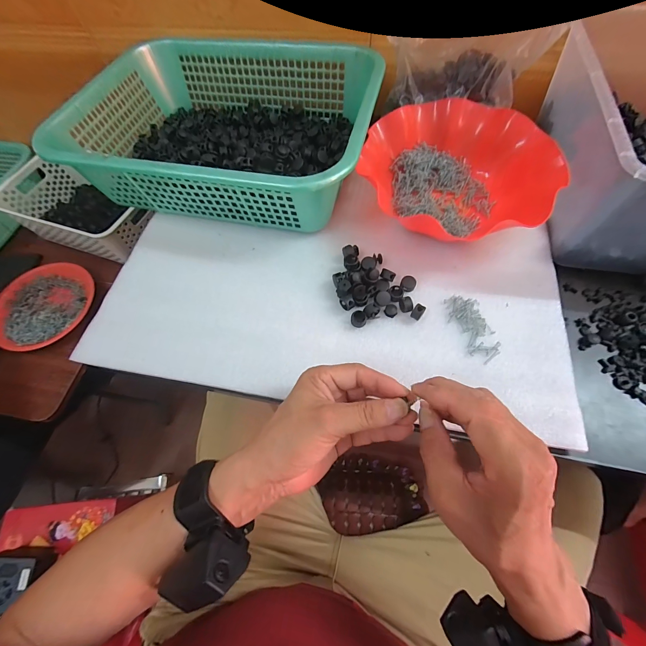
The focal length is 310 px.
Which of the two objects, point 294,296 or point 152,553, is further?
point 294,296

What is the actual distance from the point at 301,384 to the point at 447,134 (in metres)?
0.405

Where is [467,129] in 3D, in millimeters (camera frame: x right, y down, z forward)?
(196, -263, 414)

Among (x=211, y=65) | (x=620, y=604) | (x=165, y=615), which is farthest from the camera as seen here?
(x=620, y=604)

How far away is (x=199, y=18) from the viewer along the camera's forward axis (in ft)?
1.515

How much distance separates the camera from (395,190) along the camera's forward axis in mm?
420

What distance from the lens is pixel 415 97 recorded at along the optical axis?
413mm

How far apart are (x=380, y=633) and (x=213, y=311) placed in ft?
1.200

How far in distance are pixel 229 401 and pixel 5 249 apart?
2.280 feet

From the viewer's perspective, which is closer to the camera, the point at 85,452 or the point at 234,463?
the point at 234,463

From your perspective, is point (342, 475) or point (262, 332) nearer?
point (262, 332)

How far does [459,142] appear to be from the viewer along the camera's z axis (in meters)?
0.424

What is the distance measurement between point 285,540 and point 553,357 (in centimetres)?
37.6

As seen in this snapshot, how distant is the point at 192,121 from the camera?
0.507 m

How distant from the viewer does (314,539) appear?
39.5cm

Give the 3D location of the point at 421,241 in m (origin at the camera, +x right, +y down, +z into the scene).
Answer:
(0.123, -0.102, 0.381)

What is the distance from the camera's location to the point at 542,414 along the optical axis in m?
0.285

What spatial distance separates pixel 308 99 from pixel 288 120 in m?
0.046

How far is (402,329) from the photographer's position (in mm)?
334

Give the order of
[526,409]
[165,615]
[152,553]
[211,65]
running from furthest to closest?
[211,65] → [165,615] → [526,409] → [152,553]

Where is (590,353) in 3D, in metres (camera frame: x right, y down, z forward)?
(0.281, 0.032, 0.322)

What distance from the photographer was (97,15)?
1.606 feet

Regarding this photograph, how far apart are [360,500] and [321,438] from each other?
33.9cm
